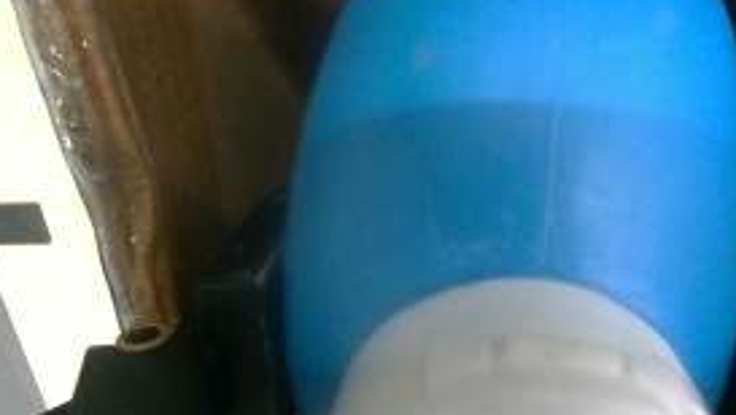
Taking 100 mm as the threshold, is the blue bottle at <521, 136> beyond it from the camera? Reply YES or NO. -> NO
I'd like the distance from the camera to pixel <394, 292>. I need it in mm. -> 67
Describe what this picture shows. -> A close-up of a translucent blue container with a white cap-like part at the bottom, beside dark objects, a brown surface and a clear, shiny tube-like item on the left.
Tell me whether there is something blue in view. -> Yes, there is something blue in view.
